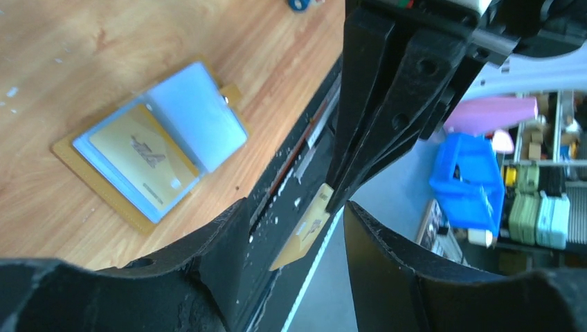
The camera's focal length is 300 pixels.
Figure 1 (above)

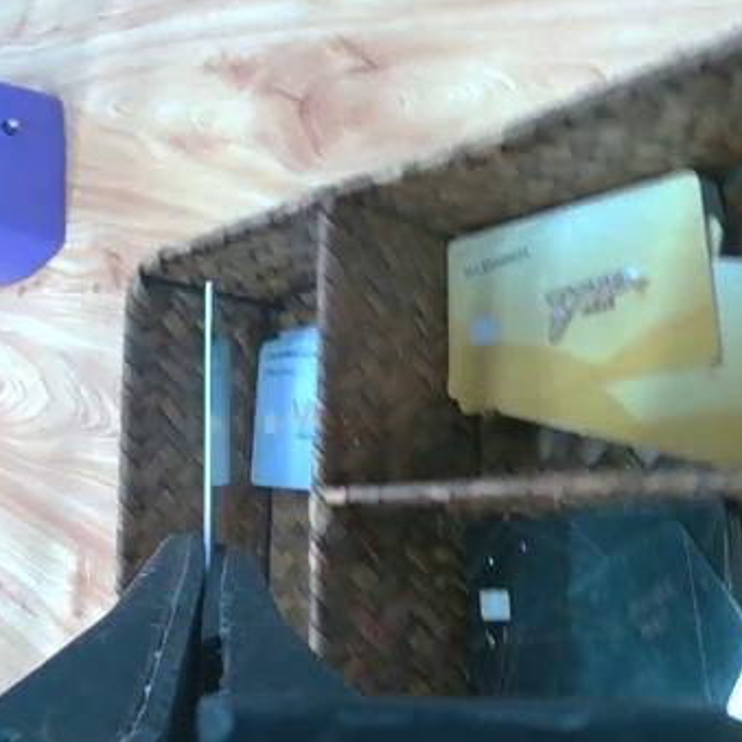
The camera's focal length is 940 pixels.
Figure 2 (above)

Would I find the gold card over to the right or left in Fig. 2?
Right.
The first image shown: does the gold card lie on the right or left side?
Left.
